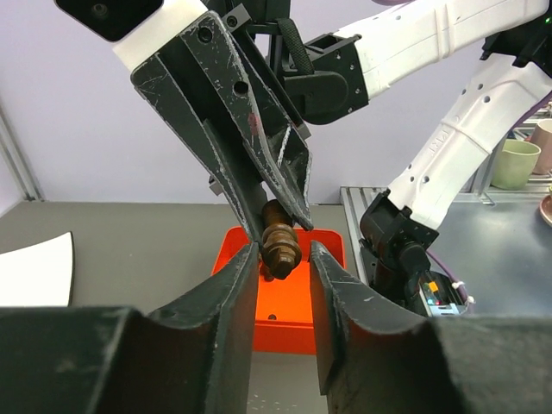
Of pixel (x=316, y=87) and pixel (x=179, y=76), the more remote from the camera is pixel (x=316, y=87).
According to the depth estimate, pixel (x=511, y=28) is 0.323 m from the camera.
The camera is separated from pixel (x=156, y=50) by 0.180 m.
